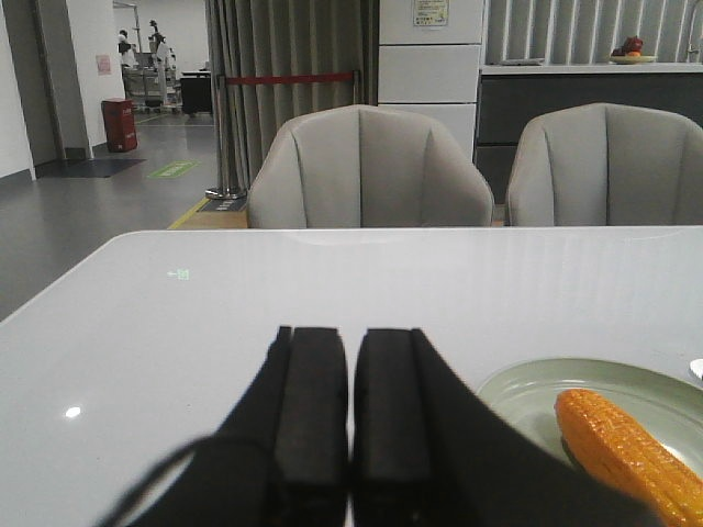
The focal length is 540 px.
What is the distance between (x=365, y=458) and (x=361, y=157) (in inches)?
44.35

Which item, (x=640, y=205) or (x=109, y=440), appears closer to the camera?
(x=109, y=440)

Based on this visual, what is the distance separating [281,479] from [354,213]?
111.5 cm

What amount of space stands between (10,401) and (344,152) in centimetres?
82.9

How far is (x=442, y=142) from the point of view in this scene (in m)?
1.132

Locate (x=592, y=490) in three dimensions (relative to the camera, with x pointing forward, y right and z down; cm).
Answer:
(6.4, 2.8, 2.9)

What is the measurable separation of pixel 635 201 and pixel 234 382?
1.006 metres

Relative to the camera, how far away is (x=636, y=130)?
1.163 m

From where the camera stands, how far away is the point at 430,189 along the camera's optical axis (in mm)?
1129

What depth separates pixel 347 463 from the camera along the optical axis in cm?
7.6

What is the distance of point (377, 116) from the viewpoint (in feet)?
3.906

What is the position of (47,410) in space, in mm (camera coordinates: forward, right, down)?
(444, -249, 140)

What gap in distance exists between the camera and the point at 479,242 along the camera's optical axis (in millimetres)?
830

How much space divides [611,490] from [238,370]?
461mm

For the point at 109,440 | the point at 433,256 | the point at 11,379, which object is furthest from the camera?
the point at 433,256

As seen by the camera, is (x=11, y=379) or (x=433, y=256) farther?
(x=433, y=256)

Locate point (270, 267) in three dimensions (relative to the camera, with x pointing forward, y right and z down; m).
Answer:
(0.746, -0.113, 0.039)

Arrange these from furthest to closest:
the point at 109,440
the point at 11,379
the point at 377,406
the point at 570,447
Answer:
the point at 11,379 > the point at 109,440 > the point at 570,447 > the point at 377,406

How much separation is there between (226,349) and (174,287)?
18.6 cm

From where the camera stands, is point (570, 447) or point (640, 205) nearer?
point (570, 447)

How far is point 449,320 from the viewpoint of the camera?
0.585 metres

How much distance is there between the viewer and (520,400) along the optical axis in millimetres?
419

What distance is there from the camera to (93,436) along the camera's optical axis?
0.412 metres
